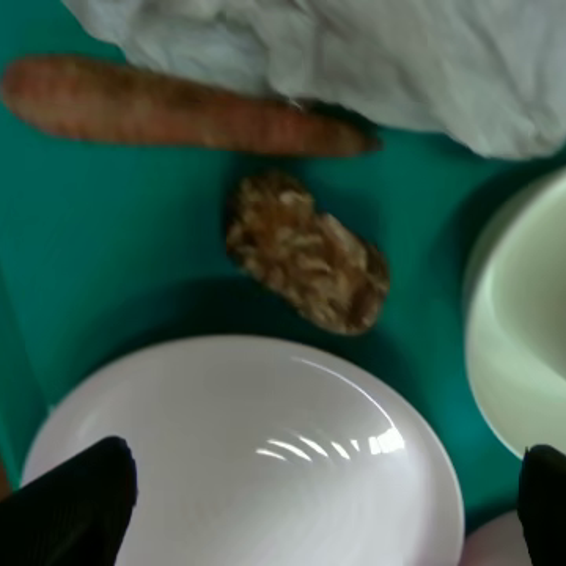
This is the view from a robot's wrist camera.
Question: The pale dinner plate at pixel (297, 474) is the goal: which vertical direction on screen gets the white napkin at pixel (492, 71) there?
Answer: down

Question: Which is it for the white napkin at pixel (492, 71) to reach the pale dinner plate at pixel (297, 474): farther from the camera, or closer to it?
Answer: farther

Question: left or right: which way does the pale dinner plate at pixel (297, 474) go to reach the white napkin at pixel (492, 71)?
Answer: right

